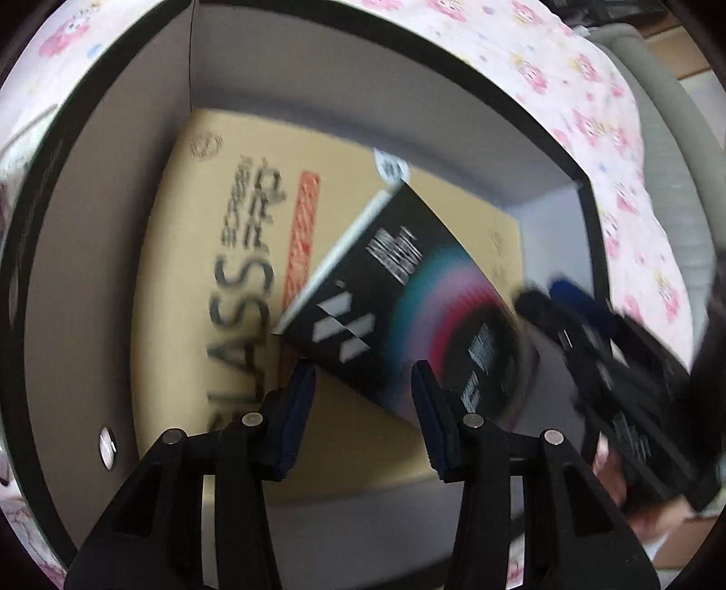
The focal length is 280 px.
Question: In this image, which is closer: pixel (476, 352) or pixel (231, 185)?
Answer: pixel (231, 185)

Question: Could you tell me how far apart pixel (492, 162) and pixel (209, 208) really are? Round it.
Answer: 0.17 m

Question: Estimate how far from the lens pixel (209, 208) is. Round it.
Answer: 0.11 m

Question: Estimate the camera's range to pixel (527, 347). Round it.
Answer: 0.18 m

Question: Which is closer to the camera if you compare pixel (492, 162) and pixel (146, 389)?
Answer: pixel (146, 389)

